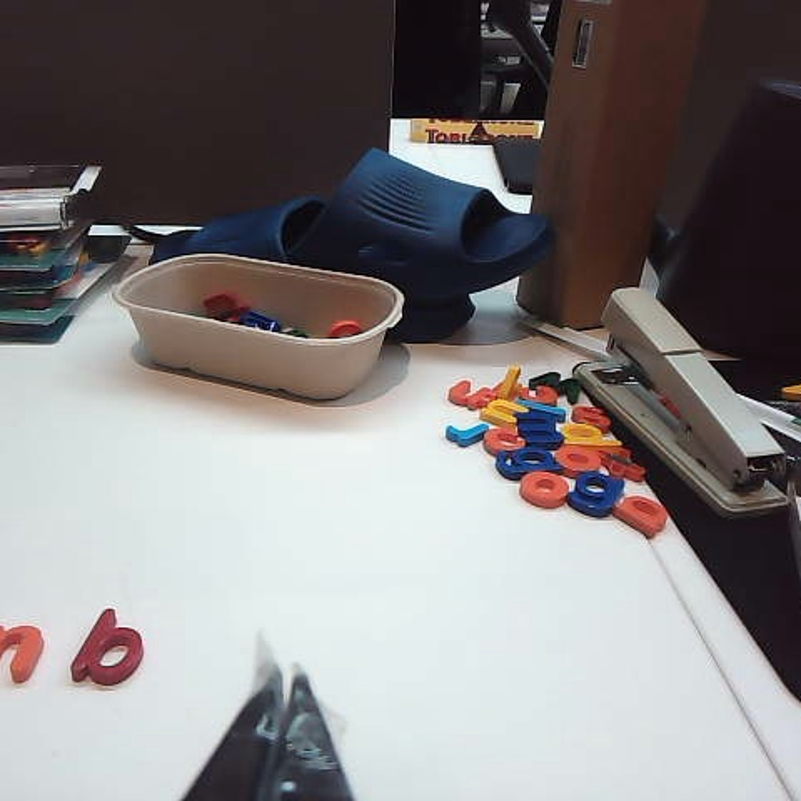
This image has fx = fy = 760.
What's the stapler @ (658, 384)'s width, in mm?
53 millimeters.
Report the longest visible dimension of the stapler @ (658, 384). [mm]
143 millimeters.
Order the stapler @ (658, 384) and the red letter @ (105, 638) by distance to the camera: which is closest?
The red letter.
